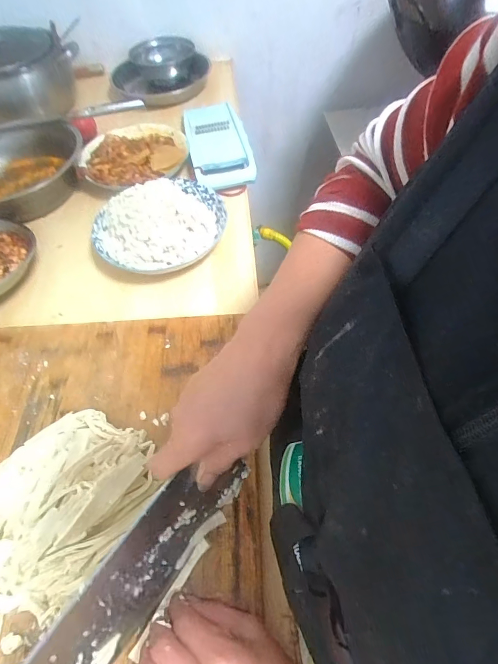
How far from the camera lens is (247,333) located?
0.298 m

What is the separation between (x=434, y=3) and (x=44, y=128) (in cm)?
76.1

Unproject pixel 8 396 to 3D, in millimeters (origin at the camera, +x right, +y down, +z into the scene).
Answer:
(-280, 75, 458)

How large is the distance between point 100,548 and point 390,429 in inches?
10.86

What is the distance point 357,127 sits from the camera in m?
1.122

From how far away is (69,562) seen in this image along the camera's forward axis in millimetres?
320

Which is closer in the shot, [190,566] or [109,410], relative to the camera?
[190,566]

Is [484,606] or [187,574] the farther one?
[187,574]

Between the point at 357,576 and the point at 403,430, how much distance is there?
73 mm

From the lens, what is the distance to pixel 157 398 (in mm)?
441

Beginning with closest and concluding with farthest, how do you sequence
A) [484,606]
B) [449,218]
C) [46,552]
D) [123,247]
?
[484,606]
[449,218]
[46,552]
[123,247]

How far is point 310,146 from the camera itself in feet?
3.750

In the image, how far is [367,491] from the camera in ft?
0.591

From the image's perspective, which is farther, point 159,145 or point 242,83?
point 242,83

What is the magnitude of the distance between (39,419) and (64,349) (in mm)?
94

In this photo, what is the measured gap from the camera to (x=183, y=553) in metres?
0.329

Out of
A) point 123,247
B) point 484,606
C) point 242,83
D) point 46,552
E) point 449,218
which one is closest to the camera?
point 484,606

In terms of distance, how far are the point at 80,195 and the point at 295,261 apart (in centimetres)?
55.3

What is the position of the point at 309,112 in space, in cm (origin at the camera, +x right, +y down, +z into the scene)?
(16.1, -57.9, 103.9)

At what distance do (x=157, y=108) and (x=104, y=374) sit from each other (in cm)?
69.7

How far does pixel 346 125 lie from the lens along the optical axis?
43.59 inches

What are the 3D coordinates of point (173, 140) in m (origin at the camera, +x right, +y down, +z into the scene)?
(-0.146, -0.370, 0.758)

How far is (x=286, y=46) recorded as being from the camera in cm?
102.6
